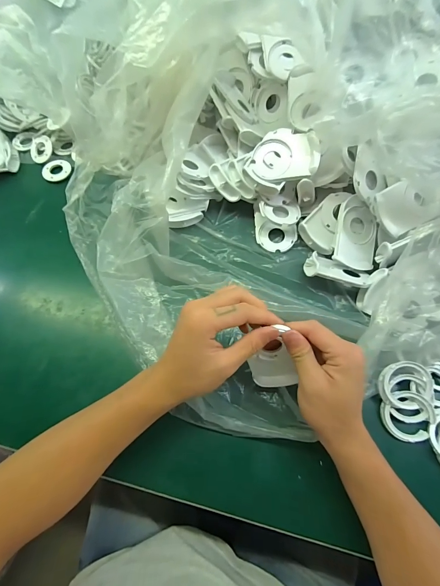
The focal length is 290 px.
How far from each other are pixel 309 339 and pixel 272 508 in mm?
180

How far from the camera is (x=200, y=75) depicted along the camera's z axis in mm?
375

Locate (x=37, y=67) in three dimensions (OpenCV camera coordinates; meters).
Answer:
(-0.270, -0.335, 0.436)

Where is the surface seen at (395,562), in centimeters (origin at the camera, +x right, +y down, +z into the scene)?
(14.5, 22.3, 24.3)

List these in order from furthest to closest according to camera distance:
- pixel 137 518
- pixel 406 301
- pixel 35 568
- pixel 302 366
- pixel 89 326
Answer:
pixel 35 568
pixel 137 518
pixel 89 326
pixel 406 301
pixel 302 366

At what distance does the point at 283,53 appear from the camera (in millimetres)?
390

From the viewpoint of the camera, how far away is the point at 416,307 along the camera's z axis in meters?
0.357

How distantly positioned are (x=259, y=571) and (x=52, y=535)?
822 millimetres

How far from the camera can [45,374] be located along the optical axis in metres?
0.351

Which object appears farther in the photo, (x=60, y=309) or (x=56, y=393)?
(x=60, y=309)

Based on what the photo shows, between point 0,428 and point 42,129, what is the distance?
1.510 ft

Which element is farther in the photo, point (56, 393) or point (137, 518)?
point (137, 518)

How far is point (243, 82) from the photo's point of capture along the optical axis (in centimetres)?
43.7

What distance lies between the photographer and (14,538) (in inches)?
9.77

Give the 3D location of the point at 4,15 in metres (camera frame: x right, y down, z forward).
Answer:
(-0.319, -0.410, 0.435)

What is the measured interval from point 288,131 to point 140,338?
1.056 feet

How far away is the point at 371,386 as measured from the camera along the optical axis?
337mm

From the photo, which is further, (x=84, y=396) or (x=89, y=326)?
(x=89, y=326)

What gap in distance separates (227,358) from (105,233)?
0.225 m

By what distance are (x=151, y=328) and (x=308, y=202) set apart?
0.277m

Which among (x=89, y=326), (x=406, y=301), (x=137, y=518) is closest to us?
(x=406, y=301)

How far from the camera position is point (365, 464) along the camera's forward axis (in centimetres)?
25.2

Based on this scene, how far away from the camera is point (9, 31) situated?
1.397 ft
